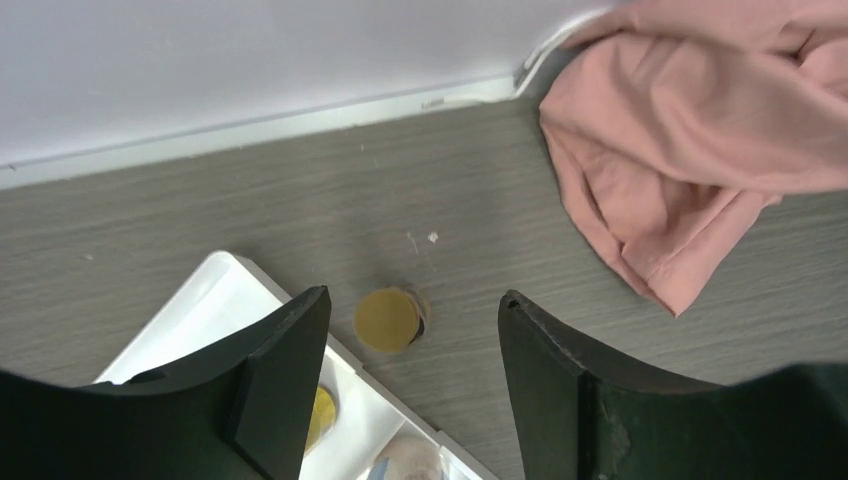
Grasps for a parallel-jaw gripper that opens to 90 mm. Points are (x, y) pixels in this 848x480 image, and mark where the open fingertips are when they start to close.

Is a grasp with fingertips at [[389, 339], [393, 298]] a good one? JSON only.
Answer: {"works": false, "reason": "too_narrow"}

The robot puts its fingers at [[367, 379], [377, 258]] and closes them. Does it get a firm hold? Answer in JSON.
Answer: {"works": true}

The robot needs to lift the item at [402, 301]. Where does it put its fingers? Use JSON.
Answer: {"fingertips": [[343, 314], [440, 323]]}

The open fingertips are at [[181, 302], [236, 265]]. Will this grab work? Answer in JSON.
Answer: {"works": false, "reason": "too_narrow"}

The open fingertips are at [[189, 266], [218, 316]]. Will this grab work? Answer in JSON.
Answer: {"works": true}

